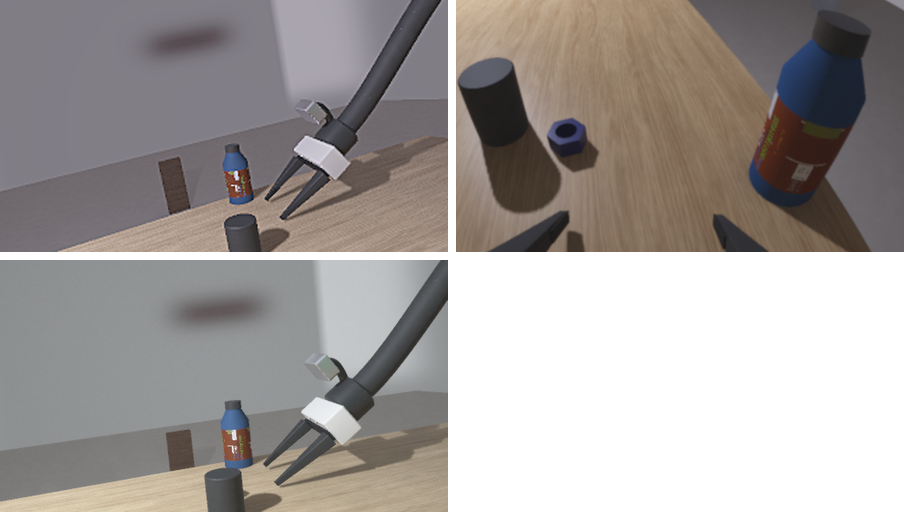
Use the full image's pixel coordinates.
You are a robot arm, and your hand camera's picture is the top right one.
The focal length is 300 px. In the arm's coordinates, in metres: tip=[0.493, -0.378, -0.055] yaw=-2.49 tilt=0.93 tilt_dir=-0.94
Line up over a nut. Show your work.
Nut: at (564, 131)
Where the gripper would land if lowered vertically: (639, 226)
Gap right in the picture ≈ -0.061 m
Gap up in the picture ≈ 0.073 m
Picture right, in the arm's axes = (cos(yaw), sin(yaw)) = (cos(-2.49), sin(-2.49)) = (-0.795, -0.606)
Picture up, in the arm's axes = (-sin(yaw), cos(yaw)) = (0.606, -0.795)
Move = gap right × picture right + gap up × picture up = -0.061 × (-0.795, -0.606) + 0.073 × (0.606, -0.795) = (0.093, -0.021) m
Target = tip + move = (0.493, -0.378) + (0.093, -0.021) = (0.586, -0.399) m
Length of the move = √(0.093² + (-0.021)²) = 0.095 m
Already lined up (within 0.02 m)? 0.095 ≥ 0.02, so no
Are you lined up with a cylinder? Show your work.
Cylinder: at (494, 101)
Where the gripper would land if lowered vertically: (639, 226)
Gap right in the picture ≈ -0.104 m
Gap up in the picture ≈ 0.060 m
Picture right, in the arm's axes = (cos(yaw), sin(yaw)) = (cos(-2.49), sin(-2.49)) = (-0.795, -0.606)
Picture up, in the arm's axes = (-sin(yaw), cos(yaw)) = (0.606, -0.795)
Move = gap right × picture right + gap up × picture up = -0.104 × (-0.795, -0.606) + 0.060 × (0.606, -0.795) = (0.119, 0.015) m
Target = tip + move = (0.493, -0.378) + (0.119, 0.015) = (0.612, -0.363) m
Length of the move = √(0.119² + 0.015²) = 0.120 m
Lined up (within 0.02 m)? 0.120 ≥ 0.02, so no
